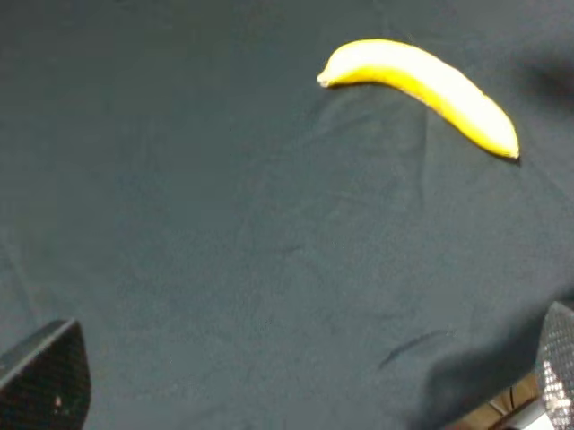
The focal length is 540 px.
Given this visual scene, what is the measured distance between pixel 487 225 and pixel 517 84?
0.174 meters

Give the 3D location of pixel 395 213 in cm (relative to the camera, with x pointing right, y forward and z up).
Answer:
(9.0, 44.8, -0.1)

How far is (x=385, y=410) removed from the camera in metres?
0.365

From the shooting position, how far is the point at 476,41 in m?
0.570

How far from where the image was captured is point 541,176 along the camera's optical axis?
18.89 inches

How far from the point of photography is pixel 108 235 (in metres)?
0.419

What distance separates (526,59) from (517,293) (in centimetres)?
26.9

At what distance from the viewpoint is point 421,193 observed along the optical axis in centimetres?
46.0

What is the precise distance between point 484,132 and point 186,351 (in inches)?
12.15

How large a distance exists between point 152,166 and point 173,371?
0.569 ft

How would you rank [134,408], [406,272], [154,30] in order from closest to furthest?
1. [134,408]
2. [406,272]
3. [154,30]

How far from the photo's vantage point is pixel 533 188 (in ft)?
1.549

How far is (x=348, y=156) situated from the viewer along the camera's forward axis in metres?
0.477

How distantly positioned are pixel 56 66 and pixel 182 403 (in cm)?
33.0

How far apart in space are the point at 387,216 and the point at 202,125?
0.180m

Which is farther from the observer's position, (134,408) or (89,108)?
(89,108)

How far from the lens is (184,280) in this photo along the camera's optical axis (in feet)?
1.324

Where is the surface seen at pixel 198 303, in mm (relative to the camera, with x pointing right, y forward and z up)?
(-63, 395, -66)

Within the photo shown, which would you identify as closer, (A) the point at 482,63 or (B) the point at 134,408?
(B) the point at 134,408

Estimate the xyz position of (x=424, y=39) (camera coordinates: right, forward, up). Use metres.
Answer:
(0.143, 0.565, 0.177)

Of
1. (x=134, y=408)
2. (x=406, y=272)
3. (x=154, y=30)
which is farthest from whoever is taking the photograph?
(x=154, y=30)

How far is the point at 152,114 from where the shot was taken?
0.485 metres

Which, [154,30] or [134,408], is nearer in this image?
[134,408]
